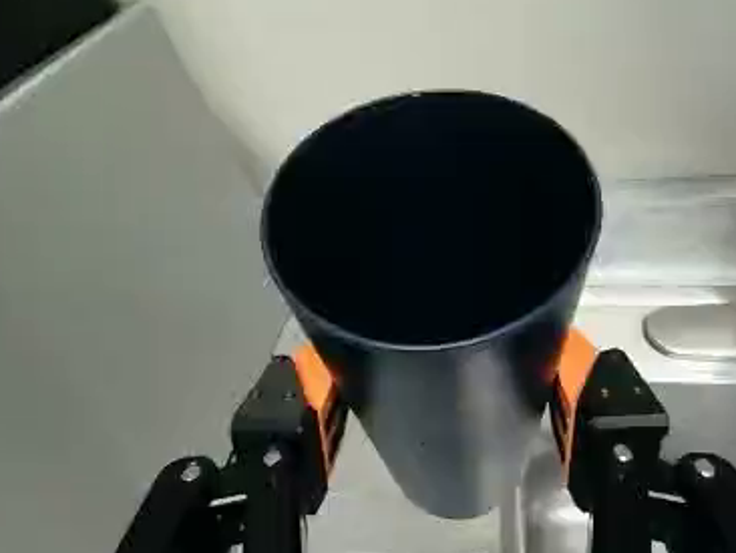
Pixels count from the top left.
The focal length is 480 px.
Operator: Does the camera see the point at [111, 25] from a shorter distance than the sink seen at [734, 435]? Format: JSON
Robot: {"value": true}
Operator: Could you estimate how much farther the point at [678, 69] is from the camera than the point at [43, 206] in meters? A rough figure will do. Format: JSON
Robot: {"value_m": 0.06}
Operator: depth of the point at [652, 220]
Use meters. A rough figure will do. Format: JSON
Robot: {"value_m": 0.42}
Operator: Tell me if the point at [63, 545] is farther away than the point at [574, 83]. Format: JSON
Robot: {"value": false}
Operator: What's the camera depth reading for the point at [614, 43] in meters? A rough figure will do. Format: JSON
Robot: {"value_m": 0.34}
